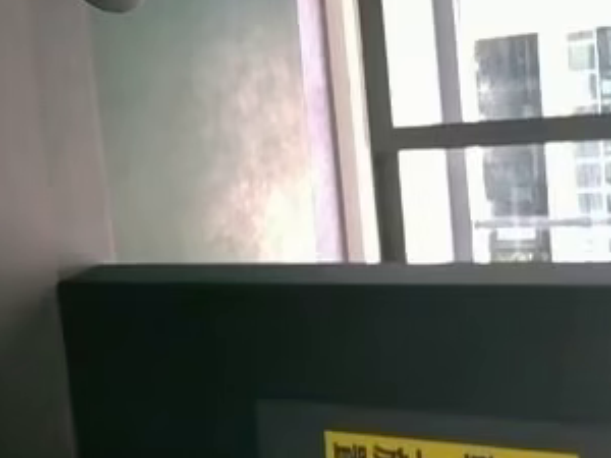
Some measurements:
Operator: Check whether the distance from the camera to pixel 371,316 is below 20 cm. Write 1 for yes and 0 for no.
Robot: 0
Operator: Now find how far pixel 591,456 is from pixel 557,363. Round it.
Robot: 3 cm
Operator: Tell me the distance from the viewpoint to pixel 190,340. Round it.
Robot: 37 cm
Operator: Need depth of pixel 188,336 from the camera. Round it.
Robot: 37 cm
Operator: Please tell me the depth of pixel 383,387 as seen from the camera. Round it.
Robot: 34 cm
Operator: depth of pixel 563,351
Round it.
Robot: 31 cm
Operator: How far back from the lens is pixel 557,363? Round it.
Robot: 31 cm
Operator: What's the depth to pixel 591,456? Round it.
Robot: 31 cm
